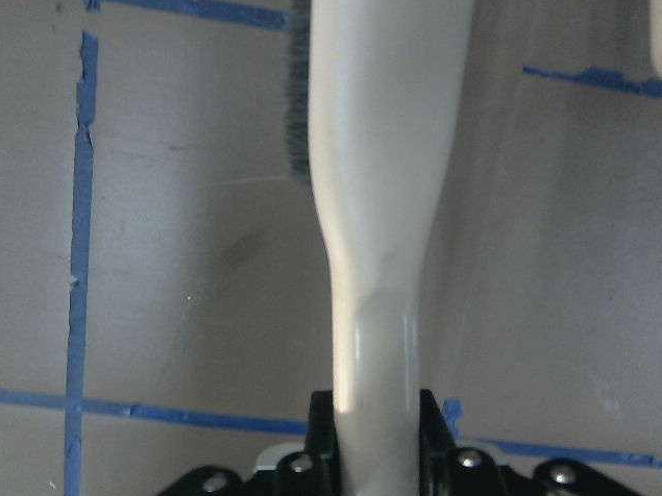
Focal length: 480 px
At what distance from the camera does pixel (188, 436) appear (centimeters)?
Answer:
31.6
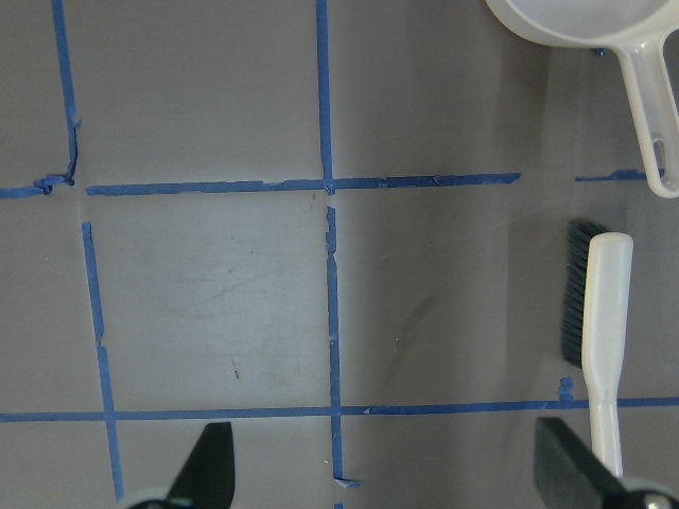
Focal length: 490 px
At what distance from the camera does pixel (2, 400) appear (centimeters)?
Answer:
52.2
